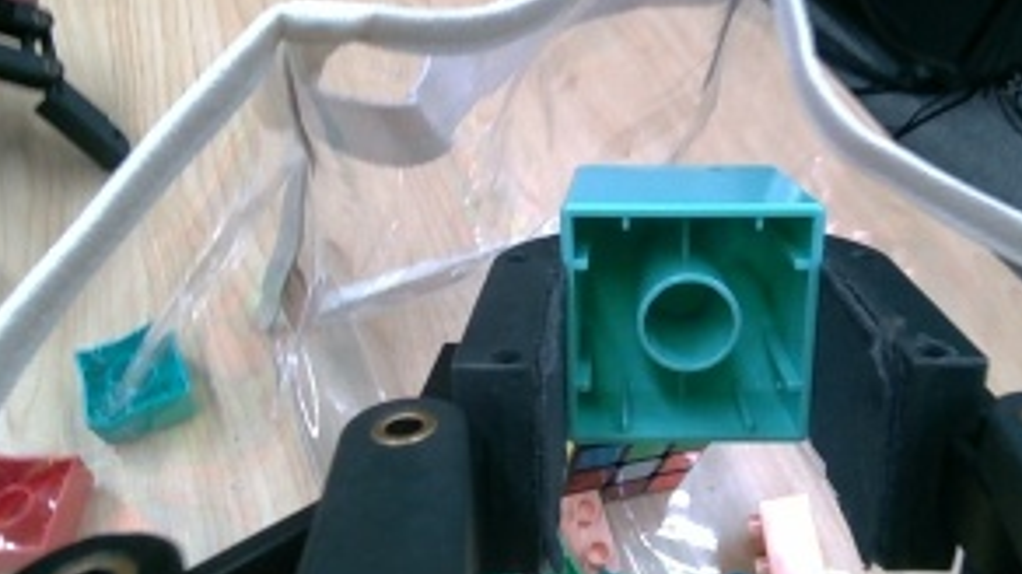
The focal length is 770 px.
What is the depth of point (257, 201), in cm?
36.3
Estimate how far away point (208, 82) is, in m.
0.14
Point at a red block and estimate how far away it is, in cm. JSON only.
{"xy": [26, 495], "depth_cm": 24.3}
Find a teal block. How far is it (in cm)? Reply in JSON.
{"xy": [141, 407], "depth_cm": 26.8}
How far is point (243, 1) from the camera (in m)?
0.44
